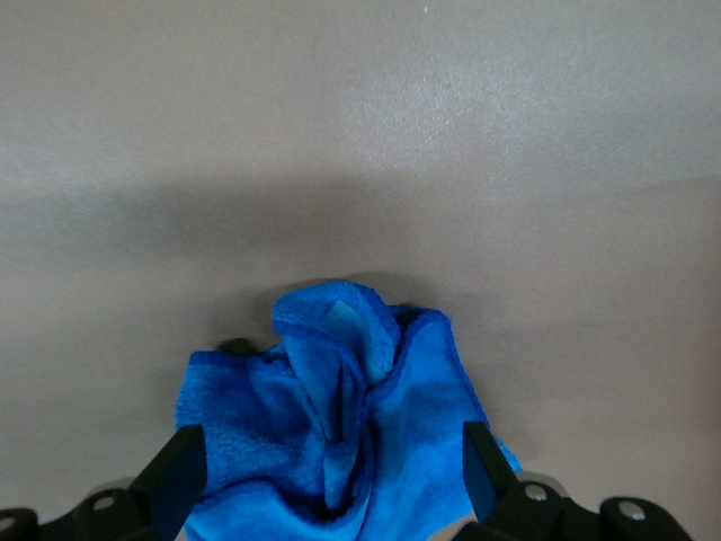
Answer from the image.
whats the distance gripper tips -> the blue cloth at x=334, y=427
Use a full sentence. The distance from the fingertips to the blue cloth at x=334, y=427 is 1.2cm.
